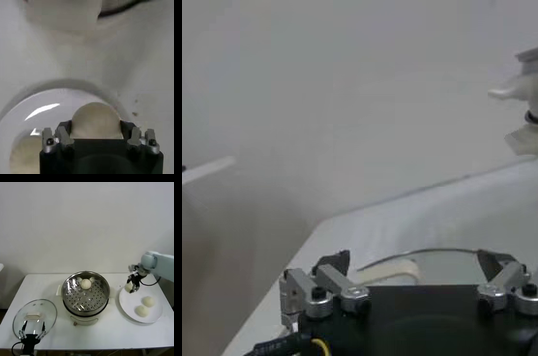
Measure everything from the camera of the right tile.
**What's the range from the camera to point (263, 61)?**
About 70.9 centimeters.

**Distance, point (452, 98) to point (312, 202)?**
About 39.8 centimeters.

**What's the z-distance of point (496, 119) from the camera?**
About 64.0 centimeters.

